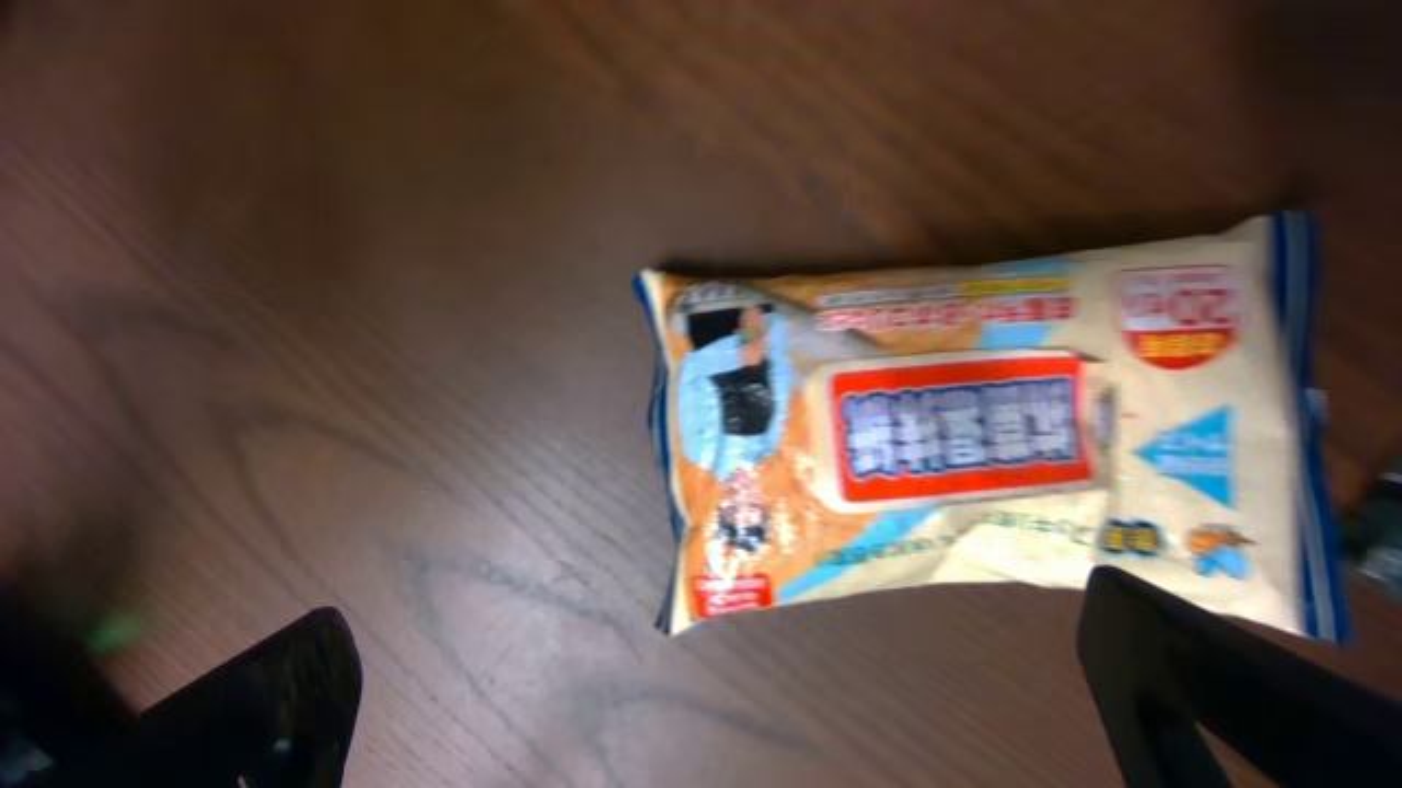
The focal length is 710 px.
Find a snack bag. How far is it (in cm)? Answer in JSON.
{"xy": [1030, 419], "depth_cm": 22.8}
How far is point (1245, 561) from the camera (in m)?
0.22
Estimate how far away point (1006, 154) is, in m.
0.26
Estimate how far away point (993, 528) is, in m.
0.23
